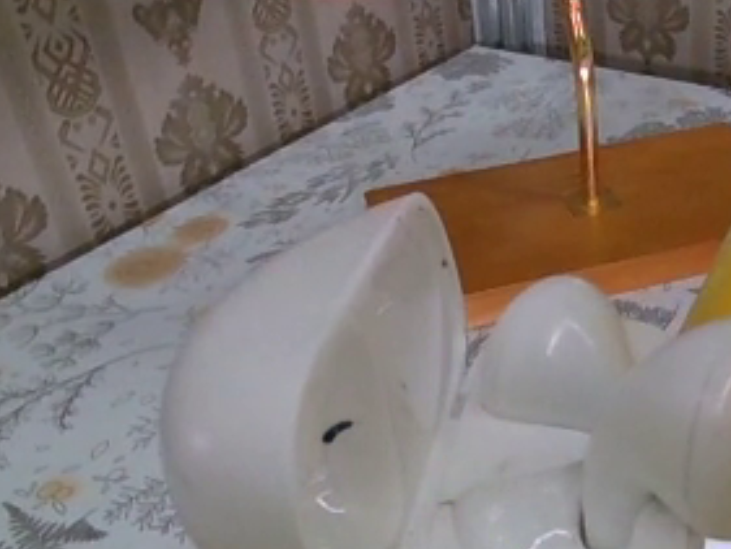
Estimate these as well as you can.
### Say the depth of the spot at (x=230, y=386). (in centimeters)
6.8

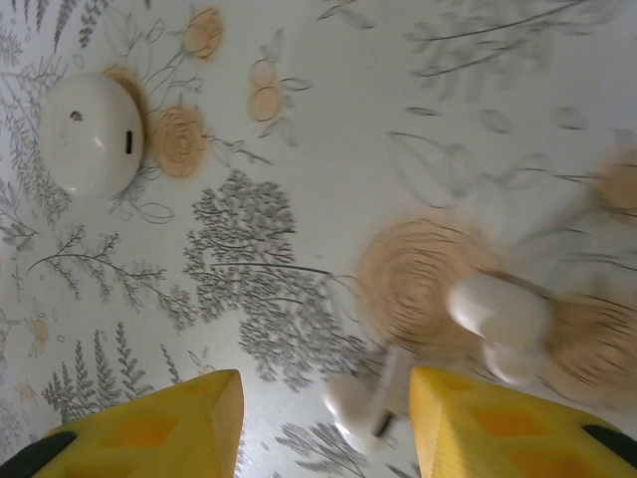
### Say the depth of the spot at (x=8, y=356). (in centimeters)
23.2

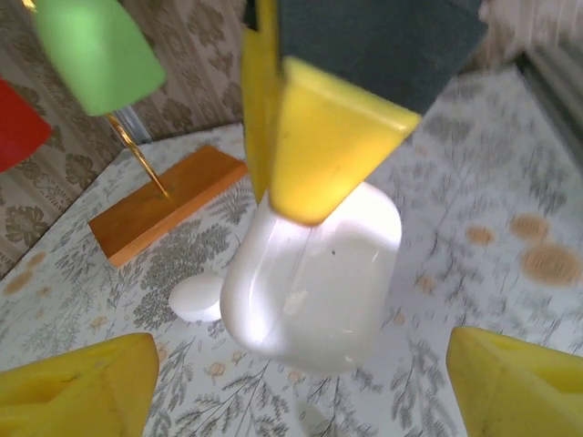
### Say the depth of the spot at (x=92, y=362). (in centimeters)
7.3

